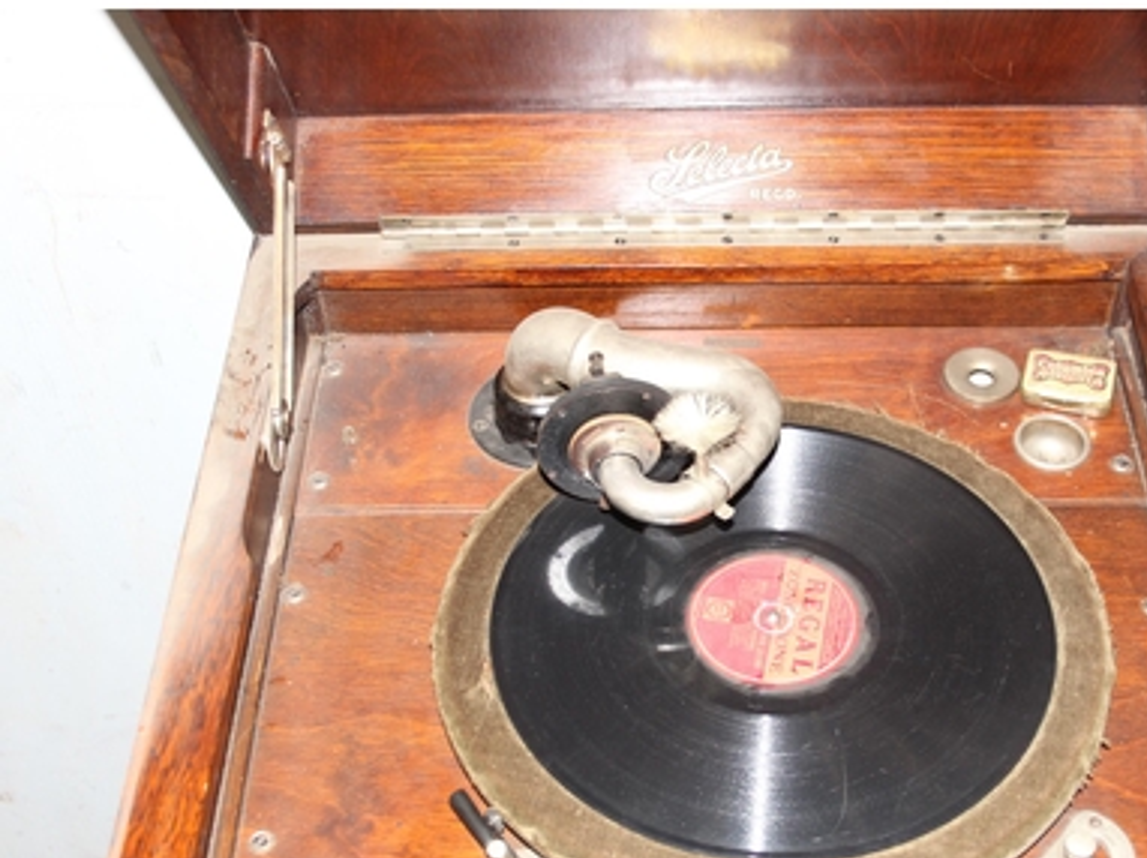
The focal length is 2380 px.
* **measured depth of the open wooden lid seen at 725,109:** 1.188 m
* **proximity winner pixel 109,601 vs the black vinyl record seen at 779,655:** the black vinyl record seen at 779,655
* **camera depth of pixel 262,811:** 1.017 m
* **pixel 929,811 depth from viewpoint:** 0.998 m
* **depth reading for pixel 445,490:** 1.138 m
* **point-to-point distance the black vinyl record seen at 779,655–the open wooden lid seen at 725,109:** 0.298 m
